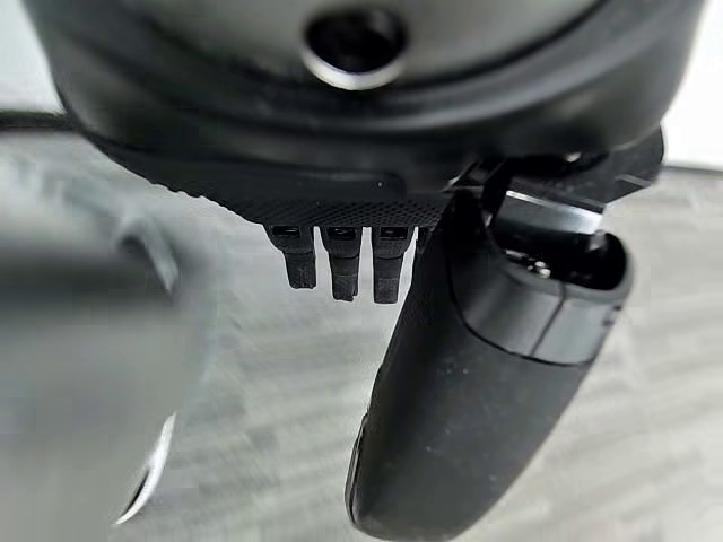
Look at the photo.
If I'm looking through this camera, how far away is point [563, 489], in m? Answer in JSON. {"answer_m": 0.673}
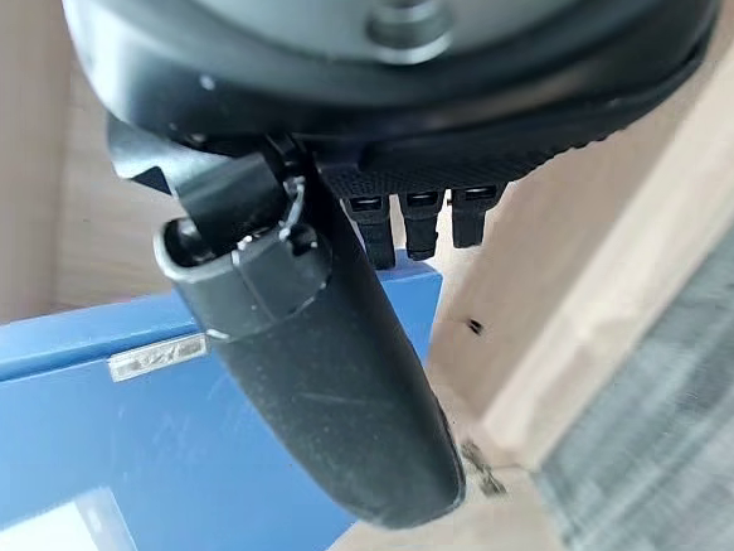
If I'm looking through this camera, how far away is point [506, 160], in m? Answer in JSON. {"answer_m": 0.069}
